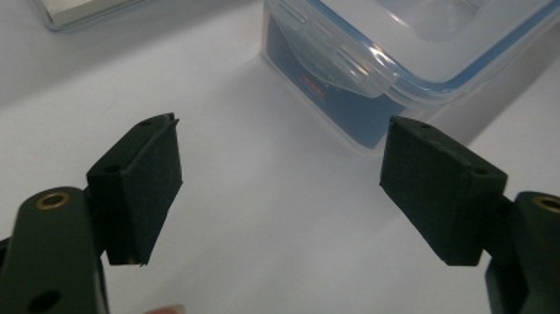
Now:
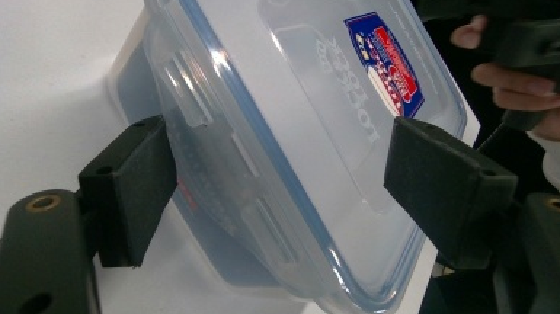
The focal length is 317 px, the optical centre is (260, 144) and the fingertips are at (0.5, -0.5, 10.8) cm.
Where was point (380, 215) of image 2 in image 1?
[443, 44]
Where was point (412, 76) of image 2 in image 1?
out of view
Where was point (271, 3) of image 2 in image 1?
out of view
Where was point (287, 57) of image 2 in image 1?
out of view
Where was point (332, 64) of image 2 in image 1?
out of view
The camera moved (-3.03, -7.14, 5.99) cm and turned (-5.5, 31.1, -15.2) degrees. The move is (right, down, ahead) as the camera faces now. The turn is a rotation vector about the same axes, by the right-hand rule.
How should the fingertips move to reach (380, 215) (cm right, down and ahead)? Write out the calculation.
Same point in image 1: (443, 44)
Lens distortion: small
Corrected for the turn = (443, 44) rotated by (5.5, -31.1, 15.2) degrees = (278, 52)
Parallax in y = 52 - 215 = -163 px
Pixels from centre = 52 - 144 = -92 px
Depth = (focal length * move down - pixels from centre * move ahead) / parallax = (317 * (-7.14) - (-92) * 5.99) / (-163) = (-2263.38 - (-551.08)) / (-163) = -1712.3 / (-163) = 10.5 cm
Right of the camera = (x - centre x) * depth / focal length = (380 - 260) * 10.5 / 317 = 4.0 cm
Down from the camera = (y - centre y) * depth / focal length = (215 - 144) * 10.5 / 317 = 2.4 cm
From the fingertips = (right, down, depth) - fingertips = (4.0, 2.4, 10.5) - (0.5, -0.5, 10.8) = (3.5, 2.9, -0.3) cm
Between the fingers? no
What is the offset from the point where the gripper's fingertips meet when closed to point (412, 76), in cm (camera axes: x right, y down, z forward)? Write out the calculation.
Same point in image 1: out of view, so can't triangulate
Depth ~ 15.8 cm
Right of the camera = (x - centre x) * depth / focal length = (412 - 260) * 15.8 / 317 = 7.6 cm
Down from the camera = (y - centre y) * depth / focal length = (76 - 144) * 15.8 / 317 = -3.4 cm
From the fingertips = (right, down, depth) - fingertips = (7.6, -3.4, 15.8) - (0.5, -0.5, 10.8) = (7.1, -2.9, 5.0) cm
Between the fingers? no
